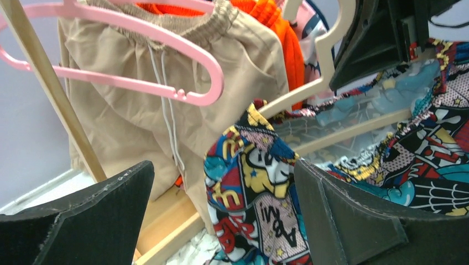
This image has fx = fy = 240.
How far are the pincers' tips from the orange garment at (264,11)? Reply in plain English. The distance separating the orange garment from the fingertips is 33.3 centimetres.
